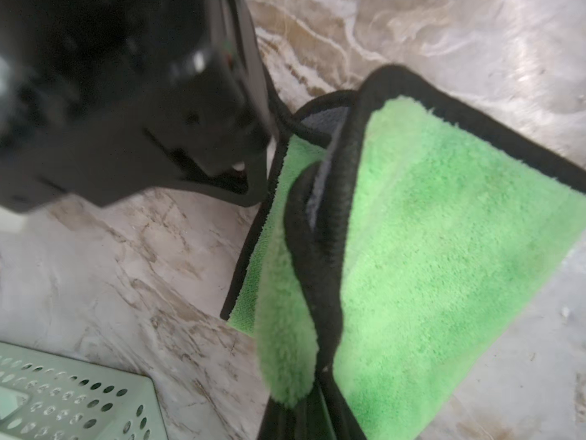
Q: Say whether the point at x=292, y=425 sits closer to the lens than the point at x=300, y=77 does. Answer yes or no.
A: Yes
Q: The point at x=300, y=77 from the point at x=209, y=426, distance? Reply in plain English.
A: Looks like 282 mm.
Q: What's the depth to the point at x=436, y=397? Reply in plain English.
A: 148 mm, roughly.
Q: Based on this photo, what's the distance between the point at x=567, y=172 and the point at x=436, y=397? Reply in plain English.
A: About 123 mm.
